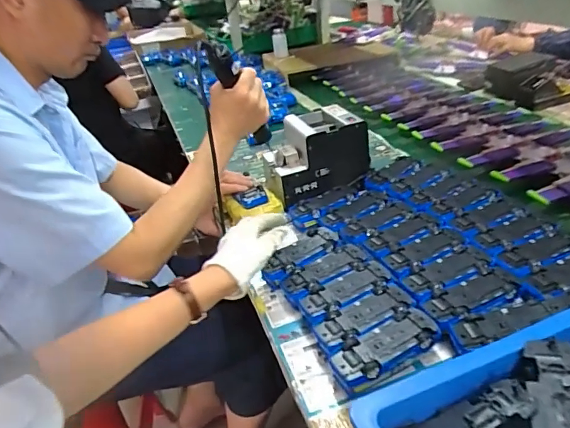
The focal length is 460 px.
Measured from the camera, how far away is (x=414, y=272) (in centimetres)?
62.8

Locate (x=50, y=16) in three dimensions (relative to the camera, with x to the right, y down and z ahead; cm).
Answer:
(-34.9, -29.4, 68.3)

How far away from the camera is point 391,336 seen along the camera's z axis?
530 millimetres

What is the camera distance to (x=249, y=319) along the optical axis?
0.968m

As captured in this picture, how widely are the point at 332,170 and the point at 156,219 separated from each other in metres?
0.340

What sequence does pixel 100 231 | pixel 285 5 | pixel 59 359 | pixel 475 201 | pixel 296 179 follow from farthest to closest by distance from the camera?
pixel 285 5 → pixel 296 179 → pixel 475 201 → pixel 100 231 → pixel 59 359

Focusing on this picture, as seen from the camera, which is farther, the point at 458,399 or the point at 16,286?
the point at 16,286

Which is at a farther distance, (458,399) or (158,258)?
(158,258)

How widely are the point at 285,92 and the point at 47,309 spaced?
102.2cm

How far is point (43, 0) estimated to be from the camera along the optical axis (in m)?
0.669

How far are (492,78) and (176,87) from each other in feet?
3.861

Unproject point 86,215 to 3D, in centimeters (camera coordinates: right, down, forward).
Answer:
(-28.2, 0.2, 65.3)

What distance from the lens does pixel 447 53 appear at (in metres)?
1.693

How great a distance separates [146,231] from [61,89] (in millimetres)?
364

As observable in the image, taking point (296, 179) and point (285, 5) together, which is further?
point (285, 5)

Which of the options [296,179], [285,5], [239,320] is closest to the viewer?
[296,179]

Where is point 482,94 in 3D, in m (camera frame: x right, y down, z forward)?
(0.544, -0.331, 1.268)

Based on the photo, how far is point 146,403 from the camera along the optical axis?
1426 mm

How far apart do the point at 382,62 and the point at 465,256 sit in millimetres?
1091

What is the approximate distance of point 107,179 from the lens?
40.56 inches

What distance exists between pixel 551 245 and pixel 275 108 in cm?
89.1

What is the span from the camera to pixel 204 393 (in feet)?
4.406

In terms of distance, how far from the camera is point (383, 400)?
385mm
